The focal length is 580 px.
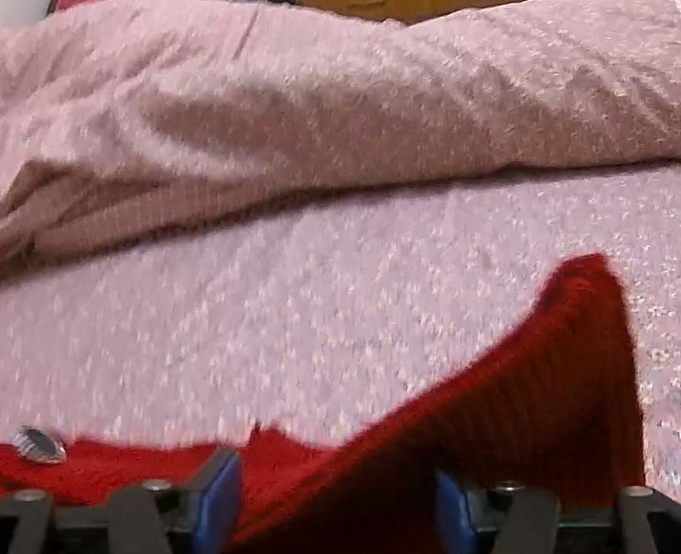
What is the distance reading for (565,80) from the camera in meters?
0.526

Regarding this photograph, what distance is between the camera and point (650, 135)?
20.67 inches

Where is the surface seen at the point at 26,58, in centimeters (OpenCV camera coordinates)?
(-65.1, -47.0, 103.1)

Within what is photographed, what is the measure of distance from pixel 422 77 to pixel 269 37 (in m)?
0.736

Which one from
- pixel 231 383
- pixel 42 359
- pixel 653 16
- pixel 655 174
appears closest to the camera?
pixel 231 383

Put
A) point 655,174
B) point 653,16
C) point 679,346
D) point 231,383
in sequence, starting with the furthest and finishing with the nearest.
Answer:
point 653,16, point 655,174, point 231,383, point 679,346

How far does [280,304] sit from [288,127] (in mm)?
211

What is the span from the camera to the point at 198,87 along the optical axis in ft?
1.840

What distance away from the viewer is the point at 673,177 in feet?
1.679

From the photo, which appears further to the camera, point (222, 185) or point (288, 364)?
point (222, 185)

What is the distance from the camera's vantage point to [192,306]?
44.7cm

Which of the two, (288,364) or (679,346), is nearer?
(679,346)

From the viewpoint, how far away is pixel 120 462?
281 mm

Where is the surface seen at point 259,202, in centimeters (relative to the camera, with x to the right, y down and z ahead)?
(-8.8, -8.2, 63.0)

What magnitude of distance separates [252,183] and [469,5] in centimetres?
180.5

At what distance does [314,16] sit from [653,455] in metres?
1.166

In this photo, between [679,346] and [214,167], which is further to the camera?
[214,167]

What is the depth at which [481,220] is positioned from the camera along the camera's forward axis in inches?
19.16

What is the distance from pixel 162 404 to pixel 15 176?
1.385 ft

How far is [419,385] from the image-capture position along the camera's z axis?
0.314 metres

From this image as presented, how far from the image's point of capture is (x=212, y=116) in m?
0.559

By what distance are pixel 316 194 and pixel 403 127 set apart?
0.127 m

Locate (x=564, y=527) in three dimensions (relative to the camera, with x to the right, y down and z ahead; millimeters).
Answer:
(36, 39, 82)
